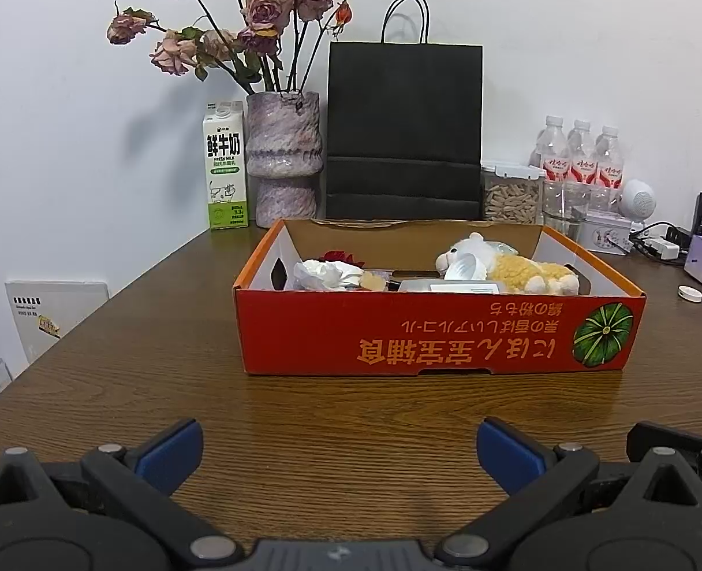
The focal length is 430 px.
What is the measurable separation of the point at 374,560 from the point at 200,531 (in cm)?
2.9

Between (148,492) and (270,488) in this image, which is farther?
(270,488)

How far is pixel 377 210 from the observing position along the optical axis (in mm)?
719

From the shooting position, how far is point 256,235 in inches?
28.54

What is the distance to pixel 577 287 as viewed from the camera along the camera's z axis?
366 mm

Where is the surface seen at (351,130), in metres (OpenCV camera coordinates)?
(0.001, -0.257, 0.682)

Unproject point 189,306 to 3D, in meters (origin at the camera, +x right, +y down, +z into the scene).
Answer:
(-0.177, 0.021, 0.452)

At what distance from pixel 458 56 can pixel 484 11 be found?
7.13 inches

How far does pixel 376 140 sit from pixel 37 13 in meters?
0.951

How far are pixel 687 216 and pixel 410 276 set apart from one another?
2.446ft

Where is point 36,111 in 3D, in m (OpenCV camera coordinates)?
(-0.786, -0.457, 0.812)

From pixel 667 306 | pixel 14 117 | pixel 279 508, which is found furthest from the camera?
pixel 14 117

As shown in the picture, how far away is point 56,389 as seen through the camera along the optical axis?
294 mm

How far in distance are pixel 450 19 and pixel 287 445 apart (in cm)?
77.6

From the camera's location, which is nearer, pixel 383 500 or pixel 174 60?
pixel 383 500

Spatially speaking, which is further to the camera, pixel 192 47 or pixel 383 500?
pixel 192 47

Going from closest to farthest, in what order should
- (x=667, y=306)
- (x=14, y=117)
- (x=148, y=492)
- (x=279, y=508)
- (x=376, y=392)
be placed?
(x=148, y=492) < (x=279, y=508) < (x=376, y=392) < (x=667, y=306) < (x=14, y=117)

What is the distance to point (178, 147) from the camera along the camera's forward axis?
2.713 feet

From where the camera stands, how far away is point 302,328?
0.305 metres

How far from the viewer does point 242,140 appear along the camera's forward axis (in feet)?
2.369

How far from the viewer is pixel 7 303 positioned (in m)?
1.021

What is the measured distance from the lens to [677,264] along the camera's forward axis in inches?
25.01

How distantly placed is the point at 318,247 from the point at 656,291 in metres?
0.477
